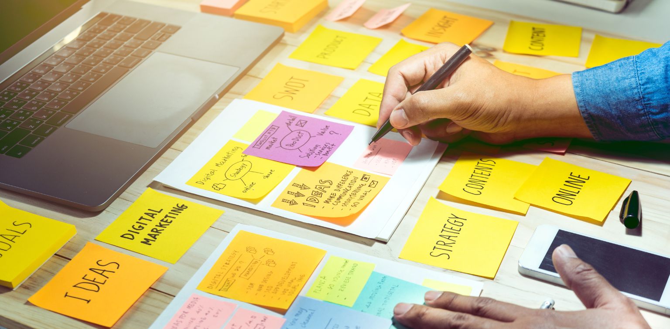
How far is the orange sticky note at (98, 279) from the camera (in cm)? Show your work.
Endpoints: (28, 300), (166, 267)
True size ≈ 12.2 cm
Size in pixels = sqrt((166 - 28)^2 + (300 - 267)^2) = 142 px
Focal length ≈ 1270 px
Distance = focal length * true size / size in pixels = 1270 * 12.2 / 142 = 109.1 cm
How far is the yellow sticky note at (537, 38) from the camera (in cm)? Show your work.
Endpoints: (505, 36), (580, 43)
True size ≈ 7.9 cm
Size in pixels = sqrt((580 - 505)^2 + (43 - 36)^2) = 75 px
Distance = focal length * true size / size in pixels = 1270 * 7.9 / 75 = 133.8 cm
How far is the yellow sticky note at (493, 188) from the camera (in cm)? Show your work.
Endpoints: (439, 185), (529, 205)
True size ≈ 8.4 cm
Size in pixels = sqrt((529 - 439)^2 + (205 - 185)^2) = 92 px
Distance = focal length * true size / size in pixels = 1270 * 8.4 / 92 = 116.0 cm
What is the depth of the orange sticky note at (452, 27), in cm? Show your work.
Endpoints: (401, 32), (493, 22)
True size ≈ 10.0 cm
Size in pixels = sqrt((493 - 401)^2 + (32 - 22)^2) = 93 px
Distance = focal length * true size / size in pixels = 1270 * 10.0 / 93 = 136.6 cm
